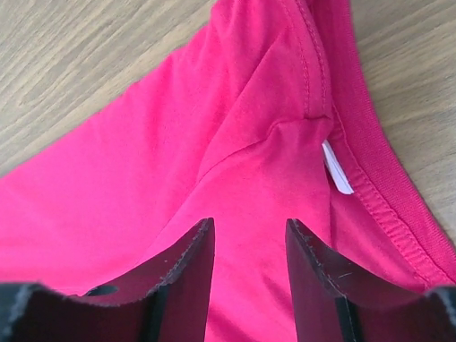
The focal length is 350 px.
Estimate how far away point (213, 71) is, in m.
0.186
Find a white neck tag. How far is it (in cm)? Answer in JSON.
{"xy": [338, 175], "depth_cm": 17.3}
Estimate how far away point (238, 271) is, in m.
0.203
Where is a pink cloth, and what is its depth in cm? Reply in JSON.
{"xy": [219, 134], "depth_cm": 18.1}
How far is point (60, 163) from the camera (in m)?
0.294
